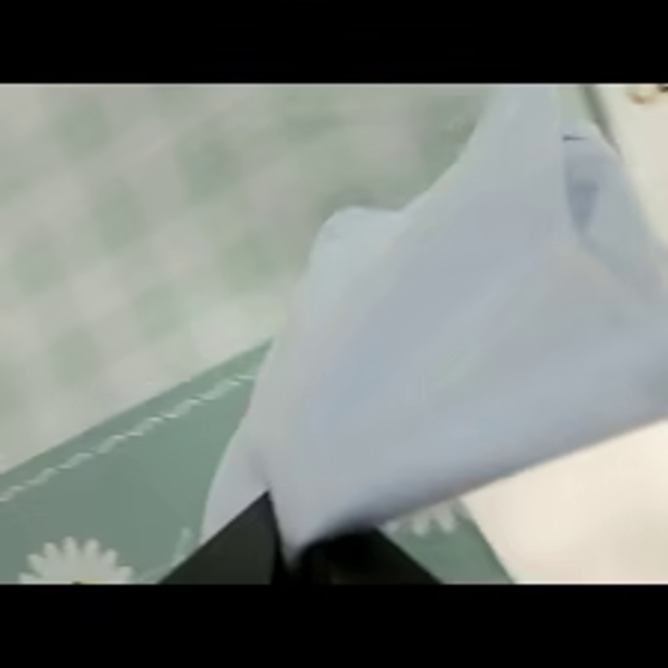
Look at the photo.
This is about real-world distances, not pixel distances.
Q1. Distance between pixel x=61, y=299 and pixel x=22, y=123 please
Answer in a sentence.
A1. That's roughly 0.143 m.

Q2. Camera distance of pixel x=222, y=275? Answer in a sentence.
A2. The camera is 0.537 m from pixel x=222, y=275.

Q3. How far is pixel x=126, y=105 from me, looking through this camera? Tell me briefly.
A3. Roughly 0.529 m.

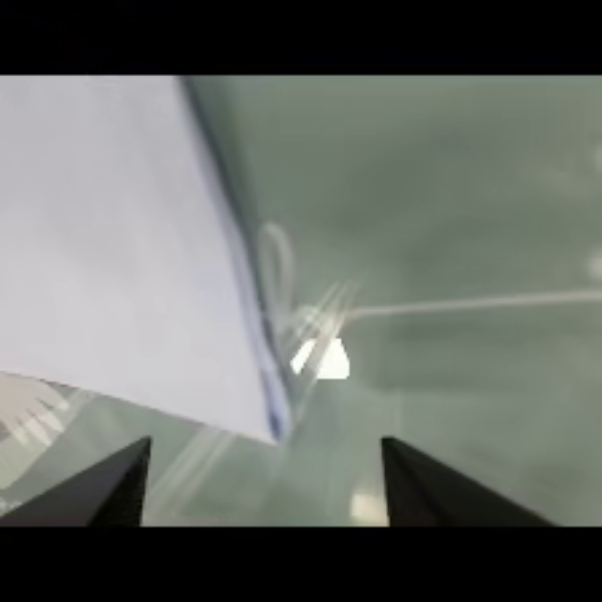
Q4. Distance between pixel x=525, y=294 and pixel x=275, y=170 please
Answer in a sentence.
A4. That's roughly 0.072 m.

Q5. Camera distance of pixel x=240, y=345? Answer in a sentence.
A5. The camera is 0.211 m from pixel x=240, y=345.

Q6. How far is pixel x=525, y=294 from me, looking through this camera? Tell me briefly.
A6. Roughly 0.153 m.

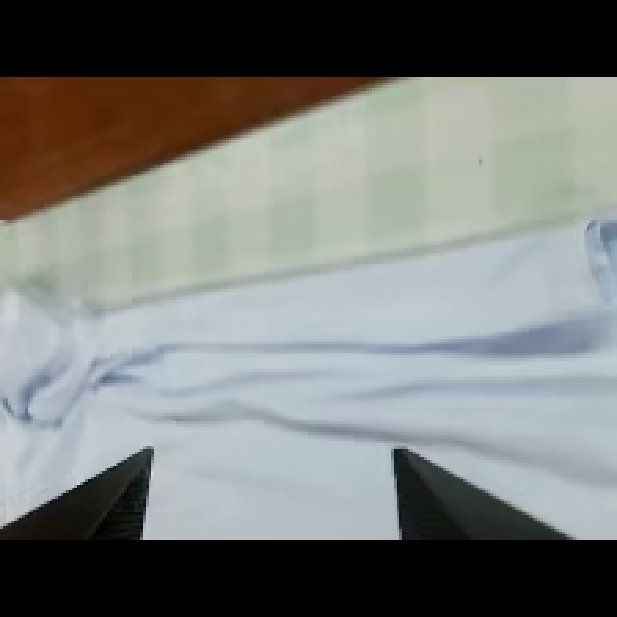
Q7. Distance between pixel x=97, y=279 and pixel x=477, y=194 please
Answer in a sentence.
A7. That's roughly 0.344 m.

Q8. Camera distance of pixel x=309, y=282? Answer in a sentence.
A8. The camera is 0.403 m from pixel x=309, y=282.

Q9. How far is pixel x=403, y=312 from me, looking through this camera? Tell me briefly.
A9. Roughly 0.359 m.

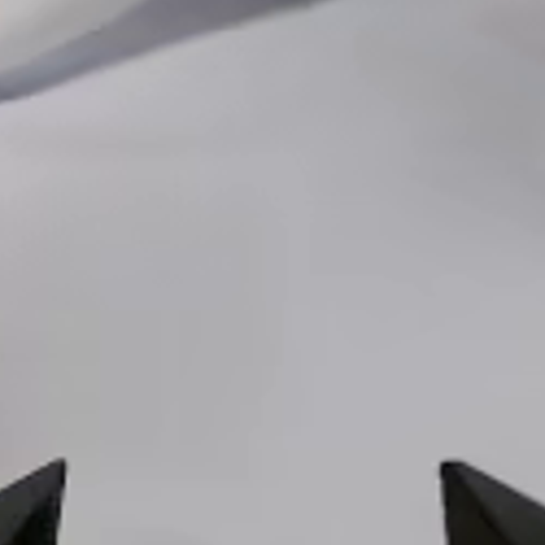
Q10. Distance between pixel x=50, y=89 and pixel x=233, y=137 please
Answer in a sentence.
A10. That's roughly 0.075 m.

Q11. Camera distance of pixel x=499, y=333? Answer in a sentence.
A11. The camera is 0.238 m from pixel x=499, y=333.

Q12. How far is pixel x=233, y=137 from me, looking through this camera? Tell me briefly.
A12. Roughly 0.272 m.

